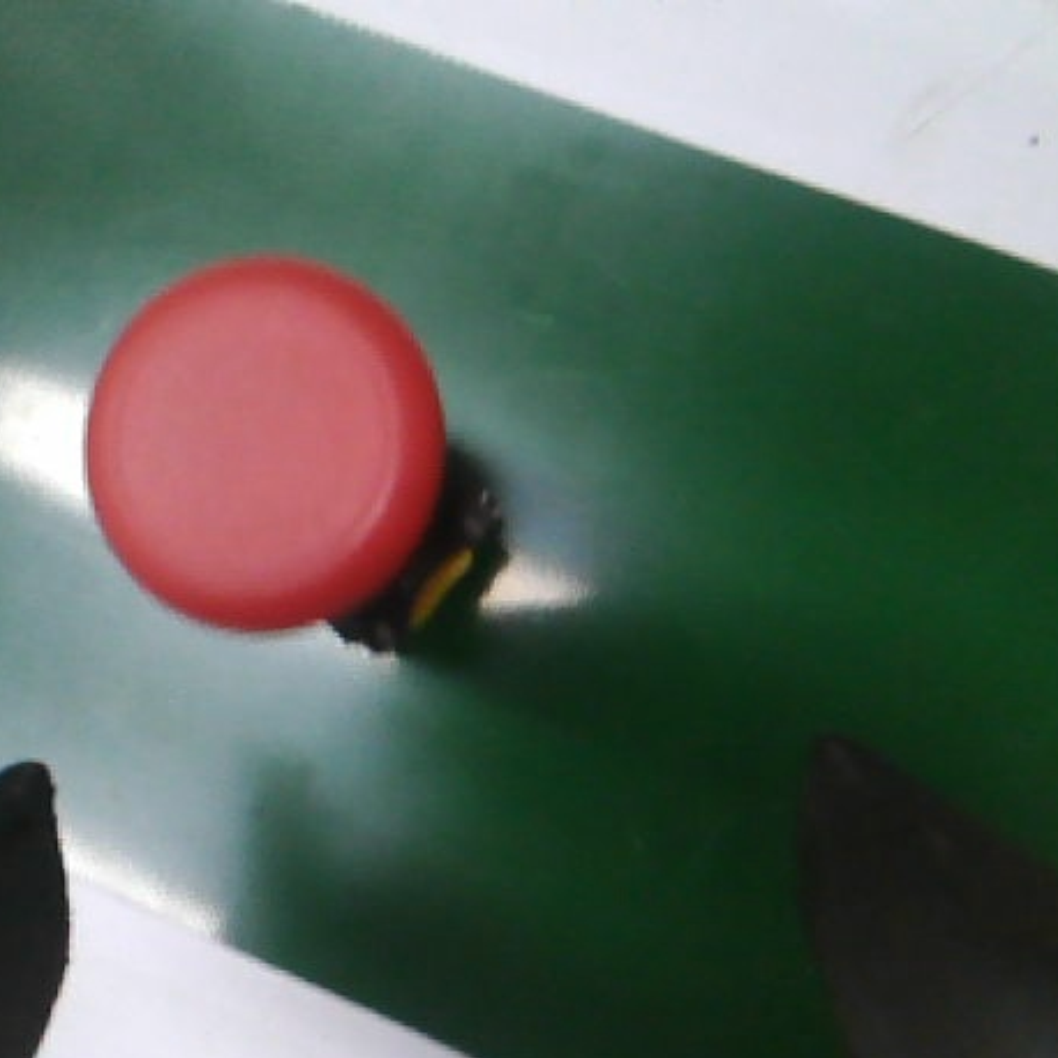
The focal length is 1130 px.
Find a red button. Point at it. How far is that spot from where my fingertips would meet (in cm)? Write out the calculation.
Where the fingertips would meet: at (441, 837), depth ~ 11.7 cm
Red button: at (271, 444), depth ~ 11.8 cm
Ahead = object depth - fingertip depth = 11.8 - 11.7 = 0.1 cm
Right of the fingertips ~ -1.8 cm
Down from the fingertips ~ -4.1 cm
Total distance = sqrt(ahead**2 + right**2 + down**2) = sqrt(0.1**2 + (-1.8)**2 + (-4.1)**2) = 4.5 cm
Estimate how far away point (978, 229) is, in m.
0.25
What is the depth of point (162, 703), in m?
0.19
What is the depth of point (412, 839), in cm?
18.6
